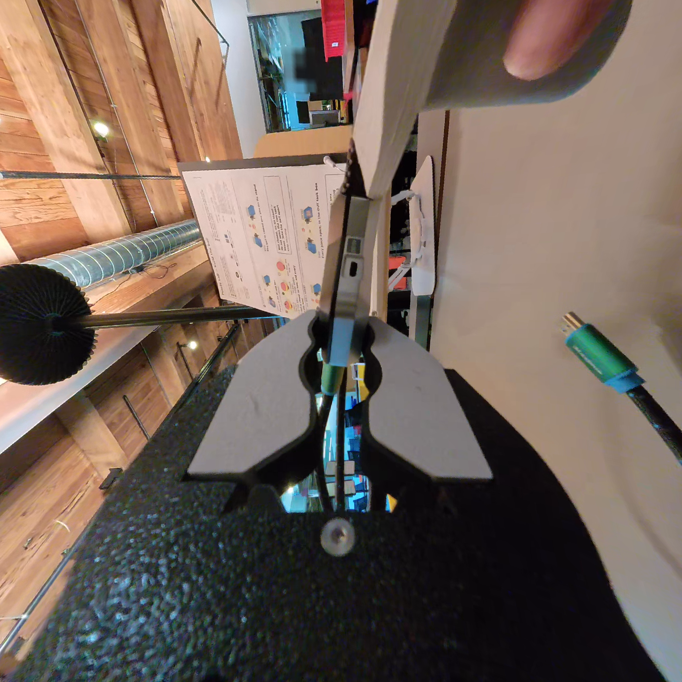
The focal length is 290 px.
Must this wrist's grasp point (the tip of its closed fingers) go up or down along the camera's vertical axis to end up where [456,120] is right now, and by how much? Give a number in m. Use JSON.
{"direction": "up", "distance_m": 0.263}

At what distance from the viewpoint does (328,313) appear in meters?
0.105

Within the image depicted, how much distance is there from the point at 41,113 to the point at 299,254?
3.628 meters

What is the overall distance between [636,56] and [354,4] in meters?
1.710

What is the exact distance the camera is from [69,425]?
254.1 centimetres

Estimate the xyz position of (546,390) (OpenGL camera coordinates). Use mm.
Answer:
(161, -38, -223)

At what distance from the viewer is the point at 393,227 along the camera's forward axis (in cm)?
187.6

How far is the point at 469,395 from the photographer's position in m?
0.083

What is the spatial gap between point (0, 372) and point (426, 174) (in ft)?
4.187

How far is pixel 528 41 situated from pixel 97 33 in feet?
16.974

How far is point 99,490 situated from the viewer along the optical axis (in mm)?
2839

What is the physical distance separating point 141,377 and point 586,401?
4.282 meters

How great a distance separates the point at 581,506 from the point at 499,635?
22.5 centimetres

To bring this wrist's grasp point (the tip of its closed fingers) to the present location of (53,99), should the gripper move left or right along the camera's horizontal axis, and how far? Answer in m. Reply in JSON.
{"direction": "left", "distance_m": 2.428}

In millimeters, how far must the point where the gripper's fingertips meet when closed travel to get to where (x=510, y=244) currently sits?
208

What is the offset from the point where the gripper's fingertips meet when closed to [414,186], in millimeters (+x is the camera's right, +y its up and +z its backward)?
(145, 293, -419)

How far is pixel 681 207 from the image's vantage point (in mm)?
127

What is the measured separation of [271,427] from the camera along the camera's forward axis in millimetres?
73

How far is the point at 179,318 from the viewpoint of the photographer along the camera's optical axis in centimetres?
95.5

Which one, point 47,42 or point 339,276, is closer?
point 339,276

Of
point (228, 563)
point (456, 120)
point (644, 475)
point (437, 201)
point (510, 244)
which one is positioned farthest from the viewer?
point (437, 201)

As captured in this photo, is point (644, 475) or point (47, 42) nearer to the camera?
point (644, 475)

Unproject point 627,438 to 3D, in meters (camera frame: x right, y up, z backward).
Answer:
(0.160, -0.055, -0.160)

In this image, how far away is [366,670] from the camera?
3.7 centimetres

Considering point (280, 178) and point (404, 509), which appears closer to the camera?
point (404, 509)

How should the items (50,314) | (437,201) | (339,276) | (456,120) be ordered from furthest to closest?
(50,314) → (437,201) → (456,120) → (339,276)

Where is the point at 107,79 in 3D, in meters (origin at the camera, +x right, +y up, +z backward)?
(-2.667, 2.991, -3.267)
